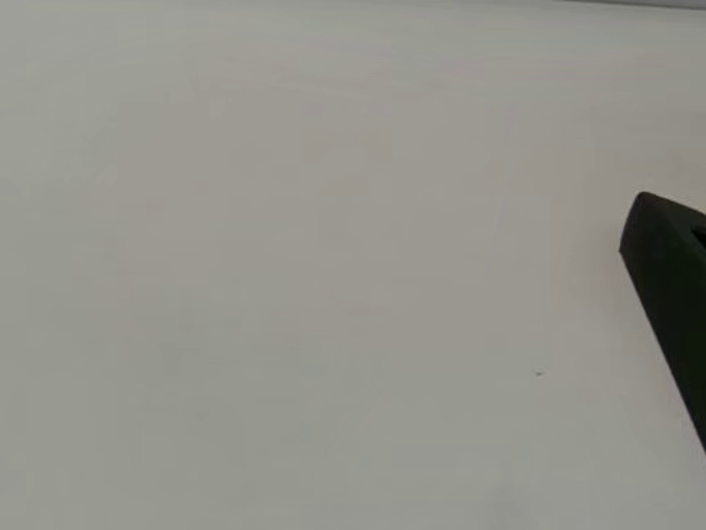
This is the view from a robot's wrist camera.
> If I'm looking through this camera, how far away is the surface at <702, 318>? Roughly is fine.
approximately 11 centimetres
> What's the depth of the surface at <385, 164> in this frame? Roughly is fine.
approximately 53 centimetres
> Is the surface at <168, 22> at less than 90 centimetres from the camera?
yes
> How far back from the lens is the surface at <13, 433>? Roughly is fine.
approximately 35 centimetres
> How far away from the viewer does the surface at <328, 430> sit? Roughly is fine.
approximately 38 centimetres
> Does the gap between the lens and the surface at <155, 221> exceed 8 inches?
yes
